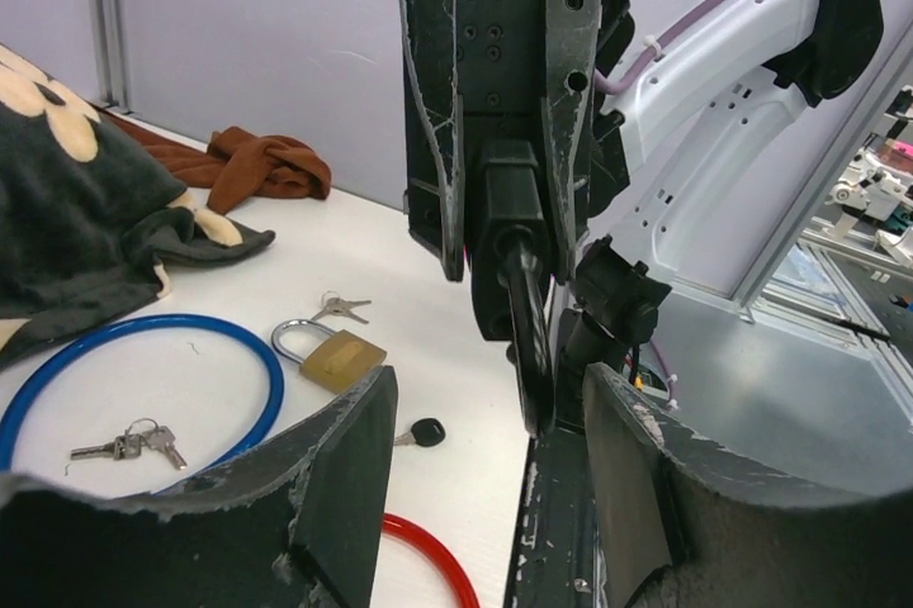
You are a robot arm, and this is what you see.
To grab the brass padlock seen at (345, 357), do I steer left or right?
left

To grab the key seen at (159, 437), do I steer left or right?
left

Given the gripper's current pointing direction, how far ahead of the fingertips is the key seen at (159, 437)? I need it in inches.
3.8 inches along the approach axis.

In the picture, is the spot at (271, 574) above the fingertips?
No.

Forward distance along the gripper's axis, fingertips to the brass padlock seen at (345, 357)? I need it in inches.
7.8 inches forward.

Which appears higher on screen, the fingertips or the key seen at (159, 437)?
The fingertips are higher in the photo.

